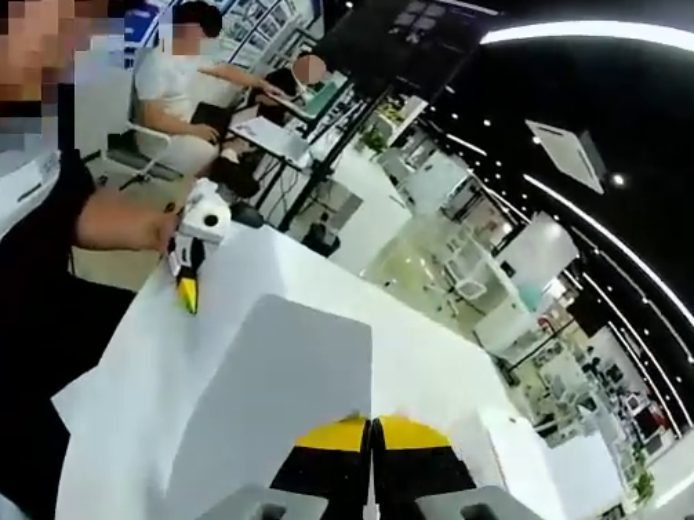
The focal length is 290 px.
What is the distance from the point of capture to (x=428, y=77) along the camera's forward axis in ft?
2.088

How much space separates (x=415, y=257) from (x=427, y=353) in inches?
144.42

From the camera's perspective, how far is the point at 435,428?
1.814ft

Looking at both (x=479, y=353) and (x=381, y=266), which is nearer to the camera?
(x=479, y=353)

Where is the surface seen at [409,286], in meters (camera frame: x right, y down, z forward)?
(0.731, 0.307, 3.370)

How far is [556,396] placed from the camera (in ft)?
10.059

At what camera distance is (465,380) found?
813 millimetres

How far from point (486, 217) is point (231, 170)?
4.959 m

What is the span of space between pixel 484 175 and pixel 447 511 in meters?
5.807

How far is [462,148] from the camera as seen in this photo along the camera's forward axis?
488.6 centimetres

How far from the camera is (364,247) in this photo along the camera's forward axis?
7.777ft

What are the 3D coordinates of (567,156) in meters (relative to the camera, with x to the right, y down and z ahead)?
(2.484, -1.279, 2.481)

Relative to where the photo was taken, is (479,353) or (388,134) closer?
(479,353)

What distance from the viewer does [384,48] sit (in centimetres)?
73.3

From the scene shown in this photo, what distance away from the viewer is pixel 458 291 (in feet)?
10.783

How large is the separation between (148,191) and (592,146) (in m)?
3.958

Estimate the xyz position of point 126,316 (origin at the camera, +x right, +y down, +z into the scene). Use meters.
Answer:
(-0.318, 0.070, 0.321)

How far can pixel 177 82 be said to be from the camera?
1.095 m

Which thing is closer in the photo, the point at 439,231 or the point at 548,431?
the point at 548,431

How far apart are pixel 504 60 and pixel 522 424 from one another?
3684mm

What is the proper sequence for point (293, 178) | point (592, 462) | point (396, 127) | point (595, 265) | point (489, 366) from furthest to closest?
point (595, 265) → point (396, 127) → point (293, 178) → point (489, 366) → point (592, 462)

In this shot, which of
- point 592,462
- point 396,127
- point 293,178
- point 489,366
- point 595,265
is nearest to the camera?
point 592,462

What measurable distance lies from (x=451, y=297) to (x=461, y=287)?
63.9cm
